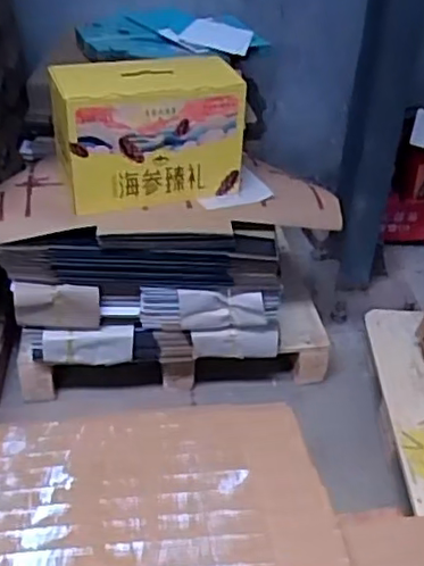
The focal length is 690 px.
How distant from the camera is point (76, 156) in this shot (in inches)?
56.41

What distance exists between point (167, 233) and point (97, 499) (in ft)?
3.064

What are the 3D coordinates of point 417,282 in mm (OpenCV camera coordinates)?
(717, -2, 2393)

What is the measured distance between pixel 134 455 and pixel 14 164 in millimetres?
1390

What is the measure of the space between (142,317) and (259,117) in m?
0.700

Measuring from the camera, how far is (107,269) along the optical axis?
1.542 metres

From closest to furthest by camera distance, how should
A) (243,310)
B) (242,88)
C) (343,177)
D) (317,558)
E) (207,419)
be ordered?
(317,558) < (207,419) < (242,88) < (243,310) < (343,177)

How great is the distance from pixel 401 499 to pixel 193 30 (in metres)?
1.378

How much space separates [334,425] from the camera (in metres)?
1.778

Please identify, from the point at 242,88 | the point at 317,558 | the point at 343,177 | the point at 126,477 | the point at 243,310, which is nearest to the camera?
the point at 317,558

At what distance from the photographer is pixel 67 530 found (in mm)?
571

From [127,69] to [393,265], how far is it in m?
1.292

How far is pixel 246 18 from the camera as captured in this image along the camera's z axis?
233.2cm

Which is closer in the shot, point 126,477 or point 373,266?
point 126,477

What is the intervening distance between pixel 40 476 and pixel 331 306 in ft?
5.534

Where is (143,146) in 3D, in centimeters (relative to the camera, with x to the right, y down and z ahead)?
(-14.5, -29.1, 149.1)

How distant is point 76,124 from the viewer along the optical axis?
1.384 metres

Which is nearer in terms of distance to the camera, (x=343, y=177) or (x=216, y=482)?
(x=216, y=482)

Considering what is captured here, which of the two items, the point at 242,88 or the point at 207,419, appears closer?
the point at 207,419

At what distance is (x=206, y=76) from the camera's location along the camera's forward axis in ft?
4.968

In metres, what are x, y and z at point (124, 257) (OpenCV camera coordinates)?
(-0.191, -0.056, 1.526)

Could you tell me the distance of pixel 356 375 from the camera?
187.3 cm

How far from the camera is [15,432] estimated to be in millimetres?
697
